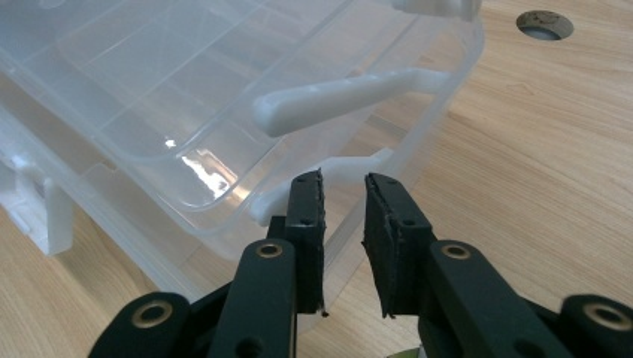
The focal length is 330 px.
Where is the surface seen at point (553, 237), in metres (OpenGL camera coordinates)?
(0.148, -0.037, -0.201)

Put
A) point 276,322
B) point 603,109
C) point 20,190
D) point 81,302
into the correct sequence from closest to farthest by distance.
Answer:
point 276,322 → point 20,190 → point 81,302 → point 603,109

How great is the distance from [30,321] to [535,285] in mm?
304

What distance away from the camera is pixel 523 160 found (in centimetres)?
23.4

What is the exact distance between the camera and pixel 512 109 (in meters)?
0.26

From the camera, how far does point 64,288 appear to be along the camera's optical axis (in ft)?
0.68

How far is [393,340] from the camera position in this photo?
0.18 m

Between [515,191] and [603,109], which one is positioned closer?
[515,191]

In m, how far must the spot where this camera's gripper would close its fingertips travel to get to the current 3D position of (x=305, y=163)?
0.13

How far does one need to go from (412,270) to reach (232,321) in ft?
0.14

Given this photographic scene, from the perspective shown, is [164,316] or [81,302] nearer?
[164,316]

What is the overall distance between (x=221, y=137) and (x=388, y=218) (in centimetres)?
19.9

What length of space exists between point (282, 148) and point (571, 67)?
26.0 cm

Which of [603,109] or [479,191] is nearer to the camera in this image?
[479,191]

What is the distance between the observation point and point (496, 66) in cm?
28.9

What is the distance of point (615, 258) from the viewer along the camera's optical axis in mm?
191

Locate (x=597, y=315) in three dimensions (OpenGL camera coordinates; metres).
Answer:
(0.048, -0.023, -0.054)

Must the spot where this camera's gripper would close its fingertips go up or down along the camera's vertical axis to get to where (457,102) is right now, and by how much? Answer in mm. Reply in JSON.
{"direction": "up", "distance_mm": 70}

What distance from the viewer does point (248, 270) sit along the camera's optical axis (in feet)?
0.21

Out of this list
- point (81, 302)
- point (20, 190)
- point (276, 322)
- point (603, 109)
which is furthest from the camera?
point (603, 109)

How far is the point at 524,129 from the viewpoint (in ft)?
0.82

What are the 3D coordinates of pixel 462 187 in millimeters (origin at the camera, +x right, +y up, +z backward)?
(102, -6, -226)

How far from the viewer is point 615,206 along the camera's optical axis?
20.9cm

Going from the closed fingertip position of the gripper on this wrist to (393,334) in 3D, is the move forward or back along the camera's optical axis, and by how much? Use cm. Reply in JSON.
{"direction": "forward", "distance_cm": 6.7}

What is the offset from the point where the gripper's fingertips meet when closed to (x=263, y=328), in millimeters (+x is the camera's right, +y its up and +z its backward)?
(-17, -17, 63)

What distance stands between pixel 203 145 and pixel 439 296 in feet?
0.73
